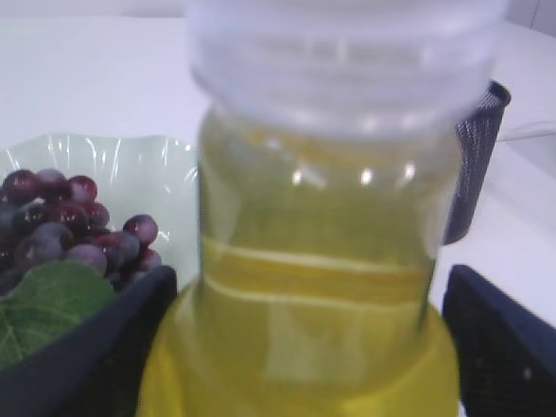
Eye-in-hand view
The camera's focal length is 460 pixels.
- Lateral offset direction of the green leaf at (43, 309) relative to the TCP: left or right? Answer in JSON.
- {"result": "left"}
